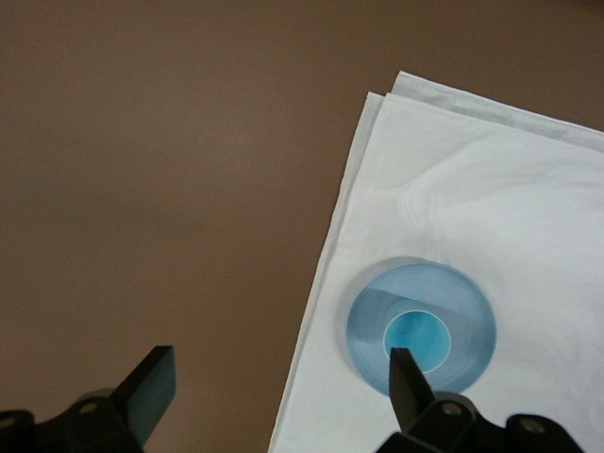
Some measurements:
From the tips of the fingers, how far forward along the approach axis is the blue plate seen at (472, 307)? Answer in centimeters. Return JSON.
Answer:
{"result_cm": 32.1}
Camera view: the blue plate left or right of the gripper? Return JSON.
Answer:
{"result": "right"}
